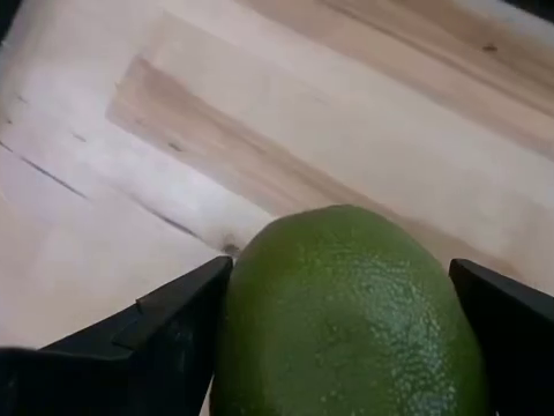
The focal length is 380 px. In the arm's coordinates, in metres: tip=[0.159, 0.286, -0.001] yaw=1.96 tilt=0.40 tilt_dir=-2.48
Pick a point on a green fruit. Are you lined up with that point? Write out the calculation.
Green fruit: pixel (347, 340)
Going straight down, the gripper lands at: (349, 276)
Offset right in the picture ≈ 0.001 m
Offset up in the picture ≈ -0.008 m
Picture right, in the arm's axes = (cos(yaw), sin(yaw)) = (cos(1.96), sin(1.96)) = (-0.379, 0.925)
Picture up, in the arm's axes = (-sin(yaw), cos(yaw)) = (-0.925, -0.379)
Move = offset right × picture right + offset up × picture up = 0.001 × (-0.379, 0.925) + (-0.008) × (-0.925, -0.379) = (0.007, 0.004) m
Target = tip + move = (0.159, 0.286) + (0.007, 0.004) = (0.166, 0.290) m
Distance to move = √(0.007² + 0.004²) = 0.008 m
Lined up (within 0.02 m)? 0.008 < 0.02, so yes
